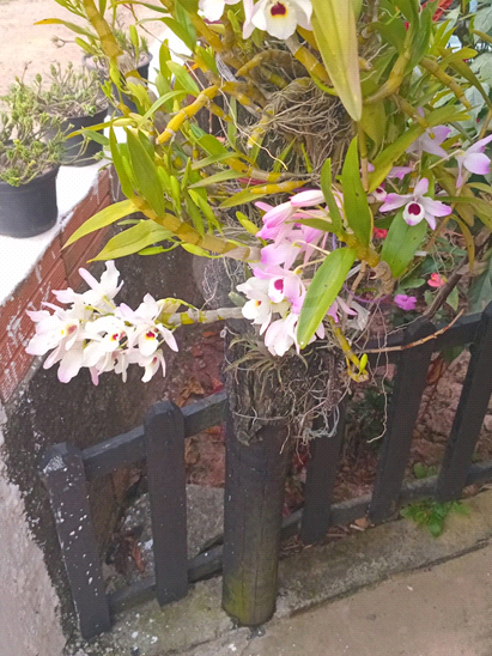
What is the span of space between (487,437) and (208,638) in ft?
3.39

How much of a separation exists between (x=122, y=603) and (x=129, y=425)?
0.49 metres

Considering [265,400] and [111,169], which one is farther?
[111,169]

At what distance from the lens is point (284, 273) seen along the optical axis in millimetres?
701

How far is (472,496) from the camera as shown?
5.98ft

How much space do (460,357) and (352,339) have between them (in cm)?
146

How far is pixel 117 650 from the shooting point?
59.4 inches

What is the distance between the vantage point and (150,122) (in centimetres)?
70

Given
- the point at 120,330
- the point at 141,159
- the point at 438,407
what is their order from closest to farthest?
the point at 141,159 < the point at 120,330 < the point at 438,407

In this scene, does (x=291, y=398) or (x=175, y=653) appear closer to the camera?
(x=291, y=398)

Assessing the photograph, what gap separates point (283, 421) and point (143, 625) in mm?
722

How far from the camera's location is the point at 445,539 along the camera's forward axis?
5.65 feet

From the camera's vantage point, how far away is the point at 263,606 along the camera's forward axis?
59.8 inches

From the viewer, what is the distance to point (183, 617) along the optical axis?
157 centimetres

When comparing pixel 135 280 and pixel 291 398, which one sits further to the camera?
pixel 135 280

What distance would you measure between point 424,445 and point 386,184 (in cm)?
141

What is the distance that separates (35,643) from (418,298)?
1480 millimetres

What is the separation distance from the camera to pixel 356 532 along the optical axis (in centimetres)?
173

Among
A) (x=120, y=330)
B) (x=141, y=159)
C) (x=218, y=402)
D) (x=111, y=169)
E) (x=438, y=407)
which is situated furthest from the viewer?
(x=438, y=407)

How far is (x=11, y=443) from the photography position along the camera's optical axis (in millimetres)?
1200

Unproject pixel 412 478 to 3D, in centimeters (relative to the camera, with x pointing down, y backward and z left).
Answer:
(42, -184, -47)

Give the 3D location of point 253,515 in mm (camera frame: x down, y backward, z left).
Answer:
(375, -1323, -15)

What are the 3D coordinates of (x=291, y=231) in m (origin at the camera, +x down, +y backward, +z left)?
(-0.11, -0.70, -0.05)
